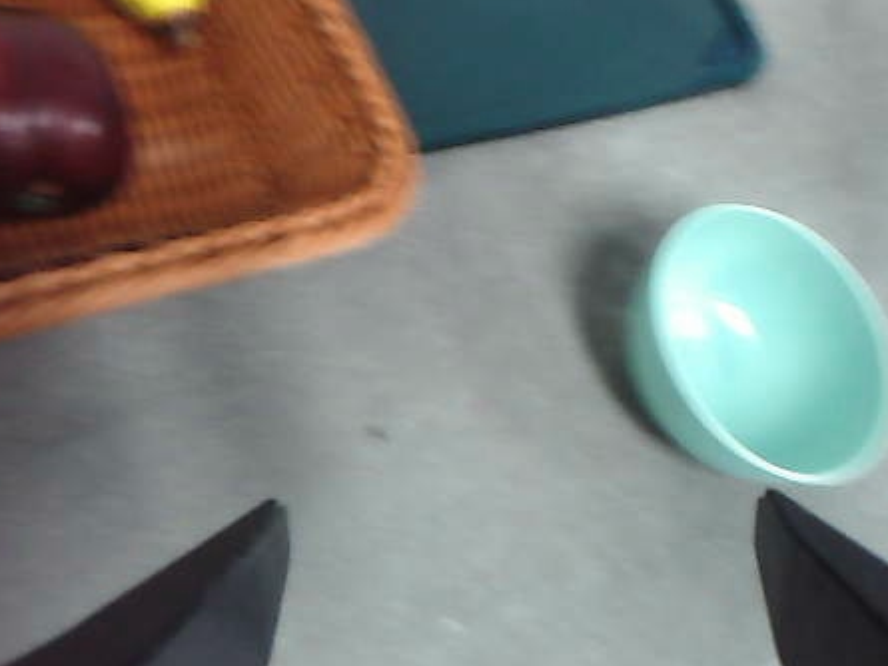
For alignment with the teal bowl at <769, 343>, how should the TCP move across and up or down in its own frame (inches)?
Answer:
4.5 in to the right / 3.8 in down
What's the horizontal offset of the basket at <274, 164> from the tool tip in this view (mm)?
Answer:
97 mm to the left
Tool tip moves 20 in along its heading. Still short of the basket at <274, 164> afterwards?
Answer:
no
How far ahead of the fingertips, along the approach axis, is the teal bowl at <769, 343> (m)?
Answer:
0.289 m
